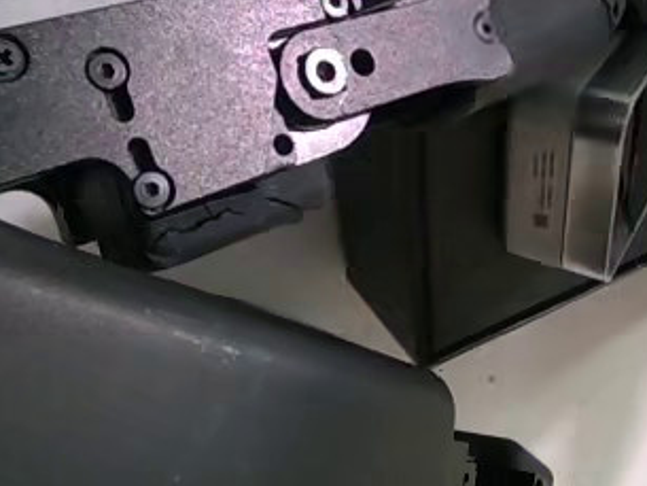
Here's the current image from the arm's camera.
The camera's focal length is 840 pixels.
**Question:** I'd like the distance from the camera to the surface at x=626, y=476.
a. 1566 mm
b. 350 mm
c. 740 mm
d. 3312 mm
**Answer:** b

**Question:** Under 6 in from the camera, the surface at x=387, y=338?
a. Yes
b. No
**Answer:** b

